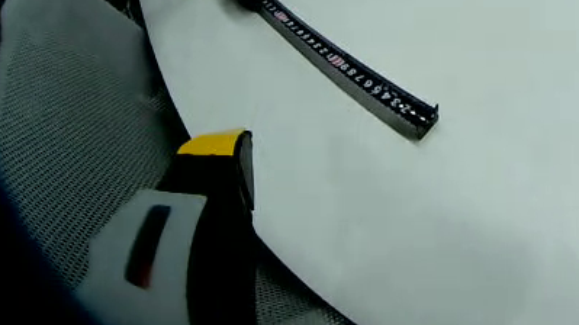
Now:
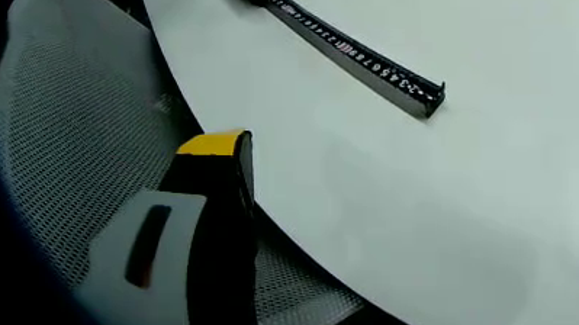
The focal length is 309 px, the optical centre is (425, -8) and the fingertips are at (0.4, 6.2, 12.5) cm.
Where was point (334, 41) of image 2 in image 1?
[326, 53]
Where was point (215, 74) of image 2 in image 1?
[206, 80]
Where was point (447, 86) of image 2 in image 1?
[440, 108]
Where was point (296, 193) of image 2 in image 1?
[285, 207]
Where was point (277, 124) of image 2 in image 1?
[270, 133]
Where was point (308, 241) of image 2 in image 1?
[296, 254]
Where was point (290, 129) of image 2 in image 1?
[280, 142]
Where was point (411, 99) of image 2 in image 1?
[403, 120]
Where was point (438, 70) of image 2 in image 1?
[432, 87]
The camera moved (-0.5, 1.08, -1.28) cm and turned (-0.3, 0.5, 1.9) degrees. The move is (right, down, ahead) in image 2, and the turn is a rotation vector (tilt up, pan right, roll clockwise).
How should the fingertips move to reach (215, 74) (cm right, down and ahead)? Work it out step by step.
Match in image 1: (206, 80)
Lens distortion: too large to triangulate
Depth by eye ≈ 25.9 cm
Right of the camera ≈ -21.9 cm
Down from the camera ≈ 8.6 cm
Offset = (right, down, depth) - fingertips = (-21.9, 8.6, 25.9) - (0.4, 6.2, 12.5) = (-22.3, 2.4, 13.4) cm
Would the fingertips close on that exact spot? no
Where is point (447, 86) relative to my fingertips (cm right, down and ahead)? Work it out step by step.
Match in image 1: (440, 108)
Lens distortion: too large to triangulate
Depth by eye ≈ 25.3 cm
Right of the camera ≈ 1.8 cm
Down from the camera ≈ 8.0 cm
Offset = (right, down, depth) - fingertips = (1.8, 8.0, 25.3) - (0.4, 6.2, 12.5) = (1.4, 1.8, 12.8) cm
Would the fingertips close on that exact spot? no
